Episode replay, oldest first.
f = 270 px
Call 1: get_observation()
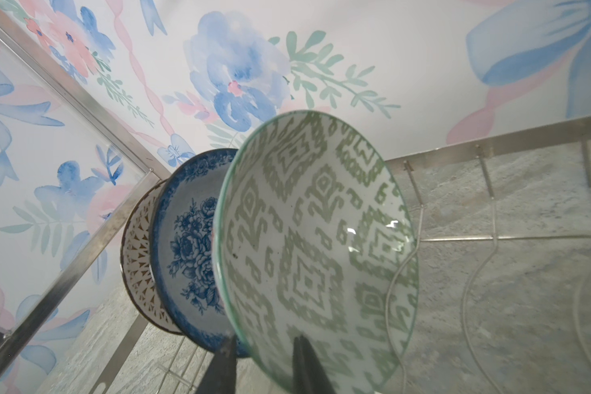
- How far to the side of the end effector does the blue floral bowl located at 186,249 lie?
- Left 2.1 in.
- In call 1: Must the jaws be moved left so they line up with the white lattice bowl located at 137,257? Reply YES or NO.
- YES.
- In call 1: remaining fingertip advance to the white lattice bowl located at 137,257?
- 3.3 in.
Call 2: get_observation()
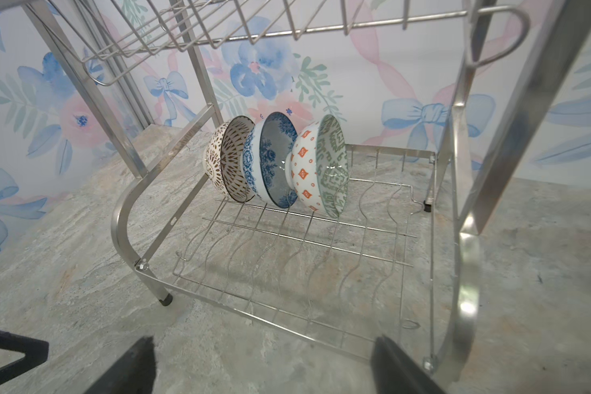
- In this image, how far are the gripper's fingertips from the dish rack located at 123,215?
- 10.1 in.
